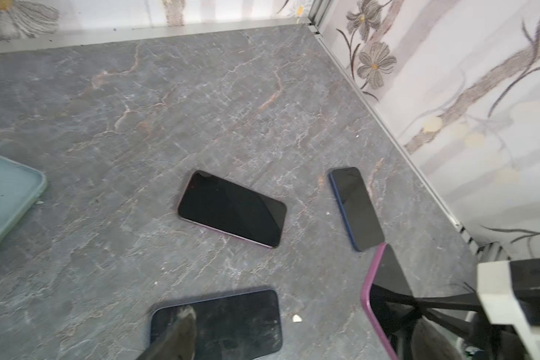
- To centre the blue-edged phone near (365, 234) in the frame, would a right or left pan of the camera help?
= right
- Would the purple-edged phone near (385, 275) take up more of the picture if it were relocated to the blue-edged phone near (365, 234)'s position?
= no
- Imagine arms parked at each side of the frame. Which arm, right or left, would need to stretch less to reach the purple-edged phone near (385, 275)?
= right
